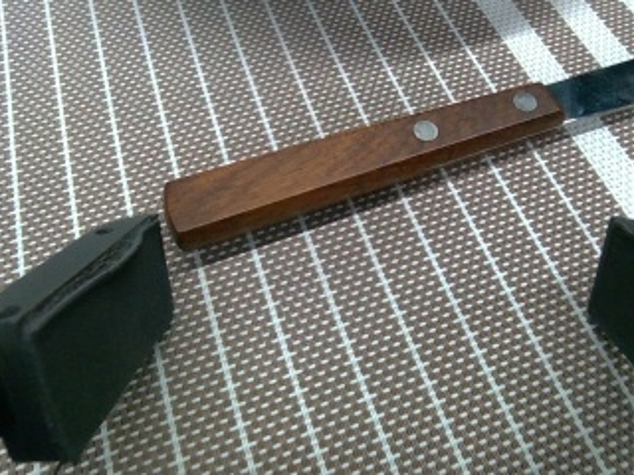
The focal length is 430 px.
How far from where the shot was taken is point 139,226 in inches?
3.18

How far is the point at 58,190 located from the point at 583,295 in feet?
0.422

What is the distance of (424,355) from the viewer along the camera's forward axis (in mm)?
90

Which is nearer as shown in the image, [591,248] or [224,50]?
[591,248]

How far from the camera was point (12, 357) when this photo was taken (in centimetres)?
5.6

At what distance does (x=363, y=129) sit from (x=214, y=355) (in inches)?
2.41

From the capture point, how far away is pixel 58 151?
11.7 cm

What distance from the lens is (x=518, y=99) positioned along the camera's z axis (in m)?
0.107

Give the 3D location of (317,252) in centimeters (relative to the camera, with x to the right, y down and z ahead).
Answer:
(0.0, 0.3, 10.1)

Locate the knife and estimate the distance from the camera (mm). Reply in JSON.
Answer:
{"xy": [369, 165], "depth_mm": 99}

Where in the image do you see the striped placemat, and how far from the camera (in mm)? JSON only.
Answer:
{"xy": [329, 377], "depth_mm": 90}

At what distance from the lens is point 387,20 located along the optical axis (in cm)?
13.2

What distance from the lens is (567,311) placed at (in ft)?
0.301

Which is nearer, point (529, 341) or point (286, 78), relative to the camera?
point (529, 341)

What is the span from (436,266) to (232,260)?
47mm

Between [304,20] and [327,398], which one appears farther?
[304,20]

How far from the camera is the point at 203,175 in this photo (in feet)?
0.324

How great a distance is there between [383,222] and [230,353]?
0.046 metres

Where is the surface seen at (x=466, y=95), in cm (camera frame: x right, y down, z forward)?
(4.2, -4.0, 11.8)
